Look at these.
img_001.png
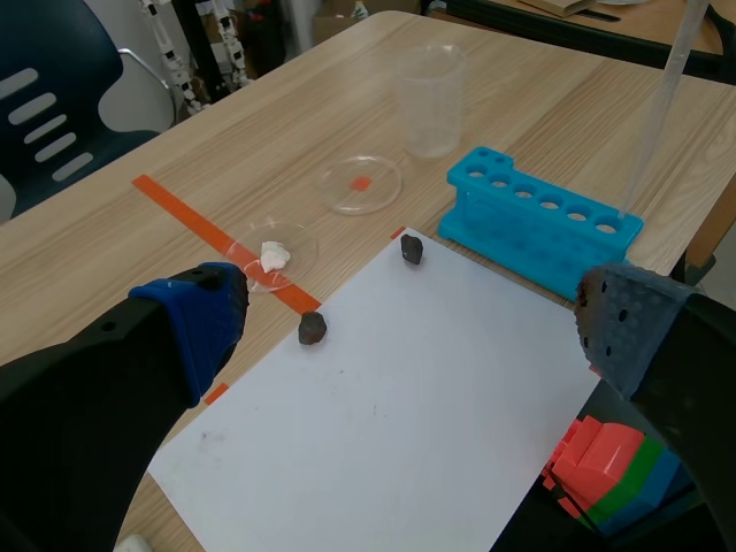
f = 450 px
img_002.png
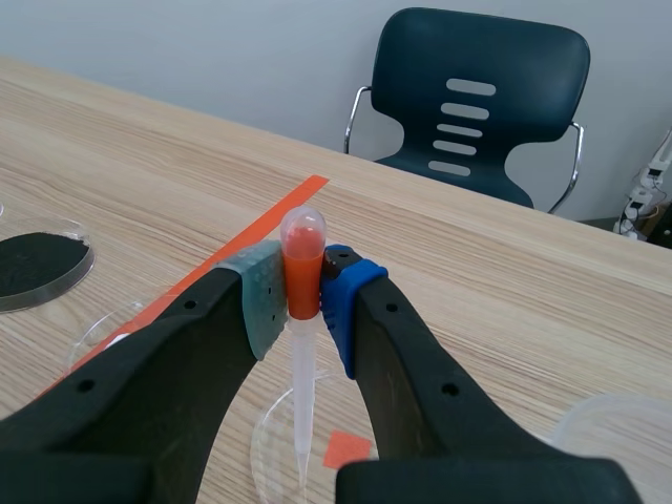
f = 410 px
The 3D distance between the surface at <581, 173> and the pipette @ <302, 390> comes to 1561mm.
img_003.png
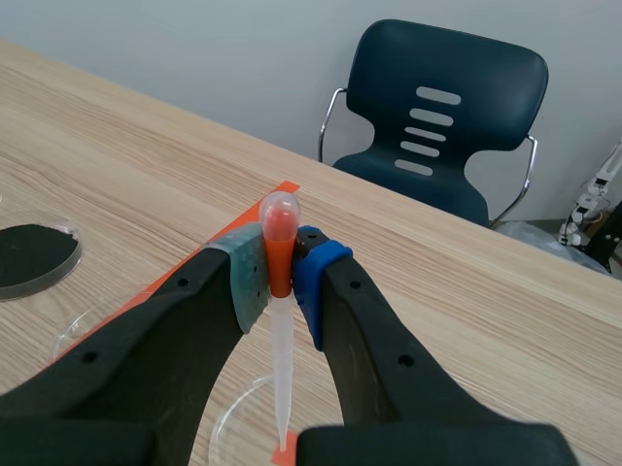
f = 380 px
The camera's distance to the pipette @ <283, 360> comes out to 134mm.
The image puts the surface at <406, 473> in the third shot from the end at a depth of 299mm.
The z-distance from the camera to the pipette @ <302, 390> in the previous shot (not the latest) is 134mm.
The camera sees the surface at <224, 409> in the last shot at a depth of 232mm.
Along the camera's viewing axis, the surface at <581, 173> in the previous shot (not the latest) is 1412mm out.
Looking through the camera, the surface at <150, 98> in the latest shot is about 547mm away.
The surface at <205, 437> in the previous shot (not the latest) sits 83mm from the camera.
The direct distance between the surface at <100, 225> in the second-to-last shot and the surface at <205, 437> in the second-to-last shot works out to 309mm.
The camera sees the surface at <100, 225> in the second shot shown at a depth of 334mm.
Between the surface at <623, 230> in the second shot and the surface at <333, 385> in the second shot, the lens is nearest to the surface at <333, 385> in the second shot.
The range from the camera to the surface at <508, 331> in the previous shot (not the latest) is 280mm.
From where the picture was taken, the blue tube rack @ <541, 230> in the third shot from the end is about 359mm away.
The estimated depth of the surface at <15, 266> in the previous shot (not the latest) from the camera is 286mm.
